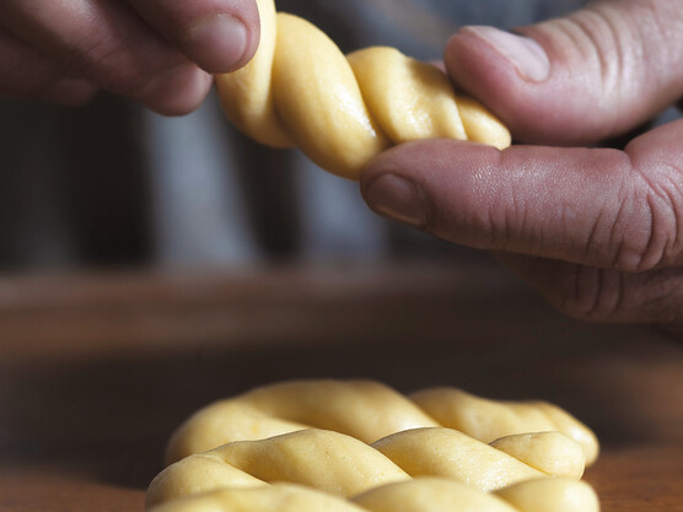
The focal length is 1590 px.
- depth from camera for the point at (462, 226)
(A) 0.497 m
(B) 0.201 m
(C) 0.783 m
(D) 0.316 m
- D
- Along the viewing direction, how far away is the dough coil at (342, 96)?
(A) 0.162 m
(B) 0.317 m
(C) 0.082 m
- B
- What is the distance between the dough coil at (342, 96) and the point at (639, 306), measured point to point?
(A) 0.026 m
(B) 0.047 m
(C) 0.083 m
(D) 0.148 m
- C
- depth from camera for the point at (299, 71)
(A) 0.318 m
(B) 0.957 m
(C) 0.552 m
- A
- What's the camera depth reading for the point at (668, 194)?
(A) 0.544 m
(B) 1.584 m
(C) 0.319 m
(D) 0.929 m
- C
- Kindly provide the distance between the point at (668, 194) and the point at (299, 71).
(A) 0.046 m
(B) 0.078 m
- B
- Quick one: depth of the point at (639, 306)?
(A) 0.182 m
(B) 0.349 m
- B
